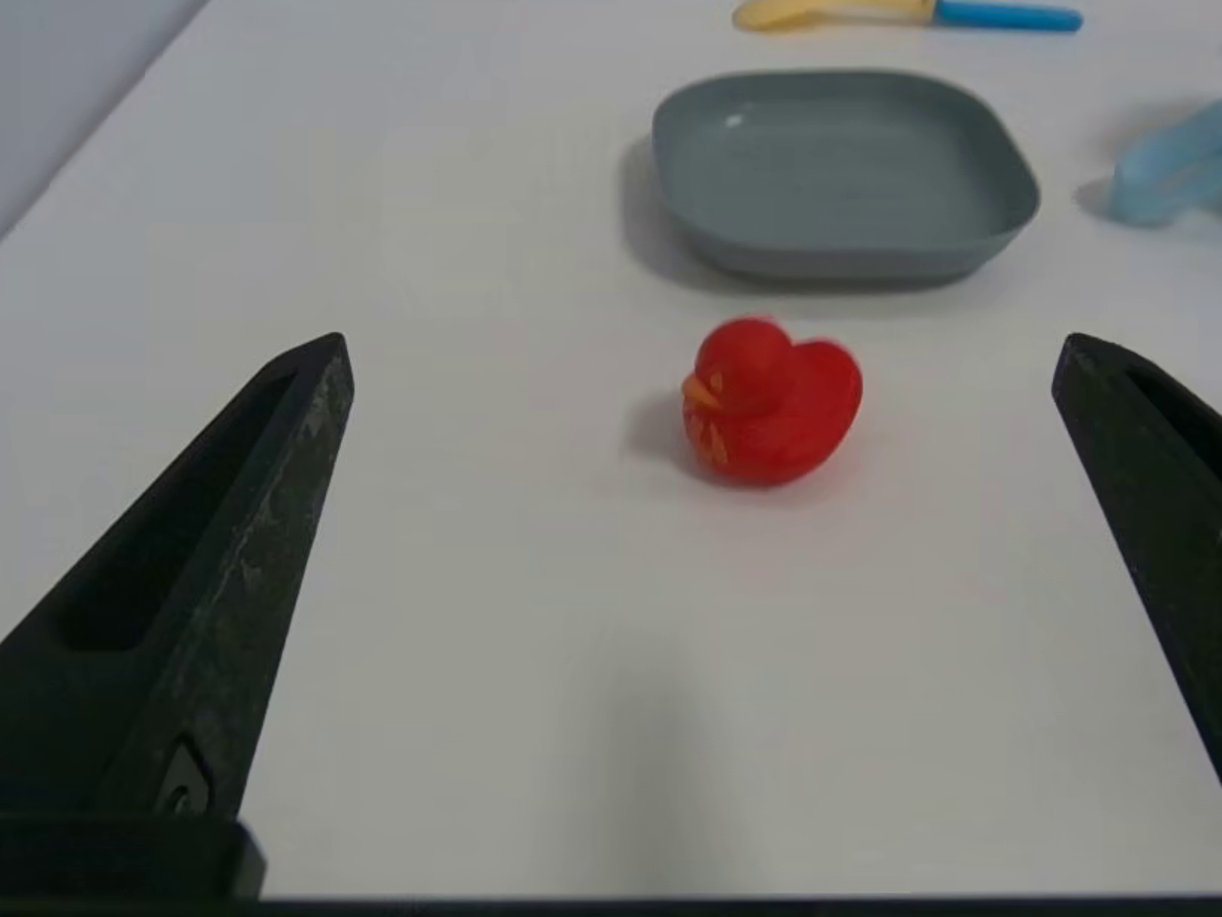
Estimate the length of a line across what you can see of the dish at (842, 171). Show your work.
True size: about 13.8 cm
Opposite edges: (654, 177), (1034, 177)
Size in the image = 1034 - 654 = 380 px
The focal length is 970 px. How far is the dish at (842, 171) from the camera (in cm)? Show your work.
Depth = focal length * true size / size in the image = 970 * 13.8 / 380 = 35.2 cm
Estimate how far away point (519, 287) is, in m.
0.335
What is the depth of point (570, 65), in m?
0.474
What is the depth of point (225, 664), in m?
0.083
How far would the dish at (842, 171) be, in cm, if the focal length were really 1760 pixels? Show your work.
Depth = focal length * true size / size in the image = 1760 * 13.8 / 380 = 63.9 cm
